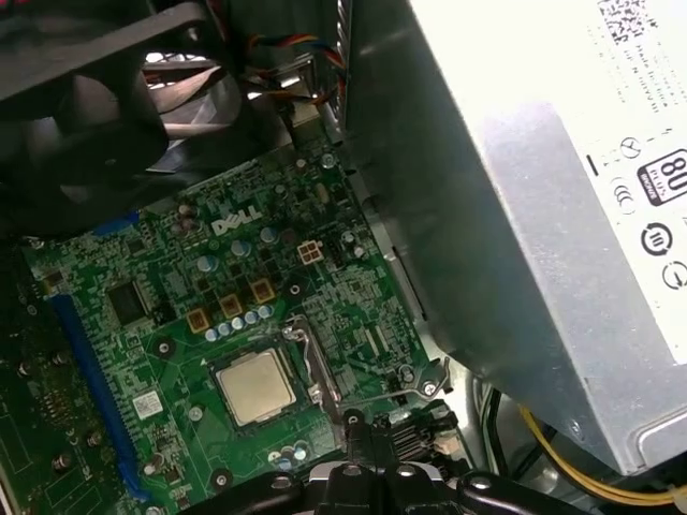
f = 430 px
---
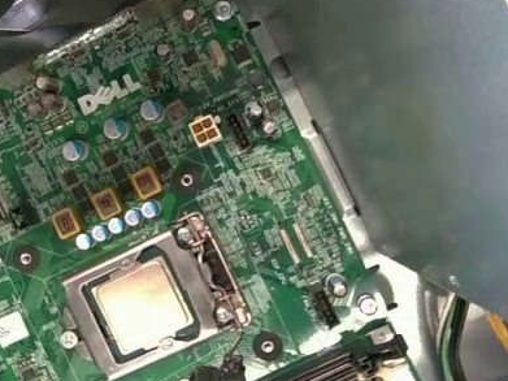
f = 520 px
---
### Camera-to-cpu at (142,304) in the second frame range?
8 in from the camera.

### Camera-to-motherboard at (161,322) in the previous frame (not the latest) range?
That's 9 in.

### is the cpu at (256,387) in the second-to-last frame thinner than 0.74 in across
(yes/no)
No

